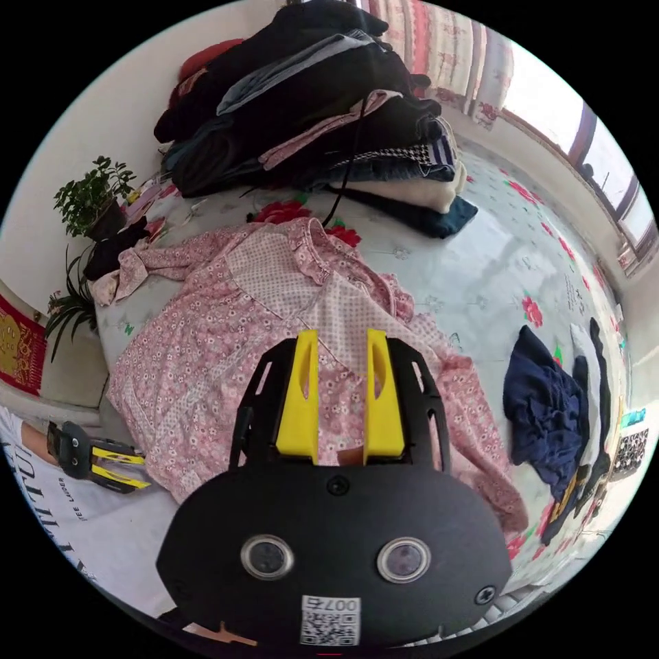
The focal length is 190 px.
Compare the spot at pixel [473, 360] with the spot at pixel [237, 201]: which one is closer to the camera? Answer in JSON.
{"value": "spot at pixel [473, 360]"}

camera to the shirt at [226, 343] distance pls
Give it in inches. Answer in JSON.
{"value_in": 10.8}

What's the distance to the spot at pixel [360, 222] from the camera position, in inches? Answer in JSON.
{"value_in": 14.6}

Depth to the spot at pixel [261, 233], please. Give it in inches. Answer in JSON.
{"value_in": 12.9}

